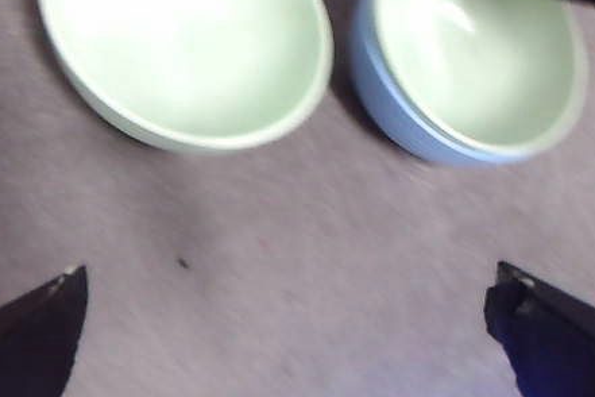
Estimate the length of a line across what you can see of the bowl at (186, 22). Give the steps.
True size ≈ 14.2 cm
Edge pixels: (43, 18), (327, 18)
Apparent size = 327 - 43 = 284 px
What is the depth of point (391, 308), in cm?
34.0
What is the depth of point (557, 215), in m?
0.423
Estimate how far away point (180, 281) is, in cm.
29.7
